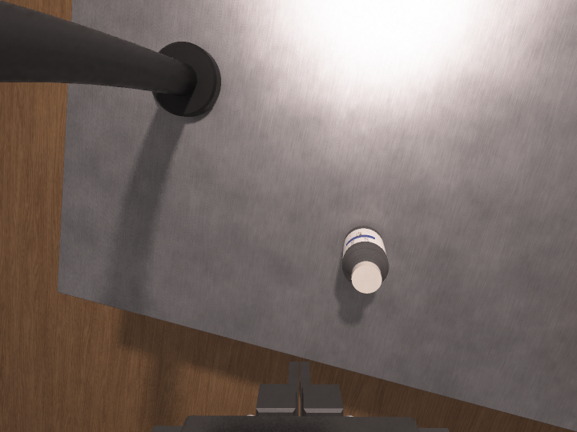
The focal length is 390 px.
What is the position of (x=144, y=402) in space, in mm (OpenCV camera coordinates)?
(-518, 671, 1389)

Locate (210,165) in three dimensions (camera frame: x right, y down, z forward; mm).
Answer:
(-106, -69, 521)

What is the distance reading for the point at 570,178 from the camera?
454mm

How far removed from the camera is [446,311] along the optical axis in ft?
1.677

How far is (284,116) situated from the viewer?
1.613ft

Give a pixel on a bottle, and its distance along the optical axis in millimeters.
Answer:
(365, 259), 402 millimeters

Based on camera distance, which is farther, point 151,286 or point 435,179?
point 151,286

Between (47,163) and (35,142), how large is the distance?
76 mm

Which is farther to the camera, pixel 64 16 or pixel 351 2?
pixel 64 16

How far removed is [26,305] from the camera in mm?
1383

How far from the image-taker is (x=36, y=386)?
4.776 feet

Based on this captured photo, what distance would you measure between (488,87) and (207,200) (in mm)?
377

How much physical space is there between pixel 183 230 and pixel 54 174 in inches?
37.43

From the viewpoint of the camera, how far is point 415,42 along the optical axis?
0.450m

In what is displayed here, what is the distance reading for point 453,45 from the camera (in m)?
0.444

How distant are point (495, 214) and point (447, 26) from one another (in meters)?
0.231

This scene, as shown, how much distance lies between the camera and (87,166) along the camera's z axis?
1.807 ft

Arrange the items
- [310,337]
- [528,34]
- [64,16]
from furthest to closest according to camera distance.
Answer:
[64,16]
[310,337]
[528,34]
